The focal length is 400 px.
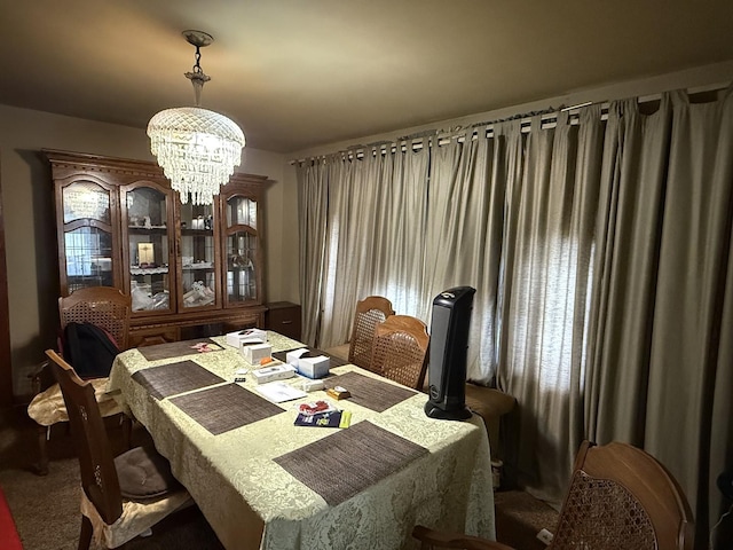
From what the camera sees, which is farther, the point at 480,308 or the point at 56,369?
the point at 480,308

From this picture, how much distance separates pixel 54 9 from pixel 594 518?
2457 millimetres

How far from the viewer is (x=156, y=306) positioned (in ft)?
10.9

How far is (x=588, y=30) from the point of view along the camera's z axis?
5.02 feet

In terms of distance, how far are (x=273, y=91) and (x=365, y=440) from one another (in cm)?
197

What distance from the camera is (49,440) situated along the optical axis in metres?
2.63

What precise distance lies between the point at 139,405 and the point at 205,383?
325mm

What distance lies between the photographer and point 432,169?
2.85 m

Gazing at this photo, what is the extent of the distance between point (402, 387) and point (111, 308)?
2284 millimetres

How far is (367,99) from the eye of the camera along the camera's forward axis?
2434 millimetres

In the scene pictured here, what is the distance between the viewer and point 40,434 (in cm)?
226

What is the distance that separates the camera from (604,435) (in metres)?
2.05

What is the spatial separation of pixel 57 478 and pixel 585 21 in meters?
3.40

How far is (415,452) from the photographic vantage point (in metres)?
1.31

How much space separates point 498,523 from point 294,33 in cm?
253

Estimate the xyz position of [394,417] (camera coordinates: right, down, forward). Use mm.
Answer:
(110, 558, 1562)

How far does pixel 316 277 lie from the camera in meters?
3.84

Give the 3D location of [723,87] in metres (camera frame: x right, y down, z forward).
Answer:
(1.57, -0.82, 1.75)

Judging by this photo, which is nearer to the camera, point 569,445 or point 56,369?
point 56,369

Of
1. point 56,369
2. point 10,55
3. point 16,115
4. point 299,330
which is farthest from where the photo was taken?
point 299,330

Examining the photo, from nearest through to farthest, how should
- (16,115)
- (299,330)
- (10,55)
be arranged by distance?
(10,55) → (16,115) → (299,330)

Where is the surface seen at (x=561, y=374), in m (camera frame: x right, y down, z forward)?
(1.10, 0.56, 2.24)
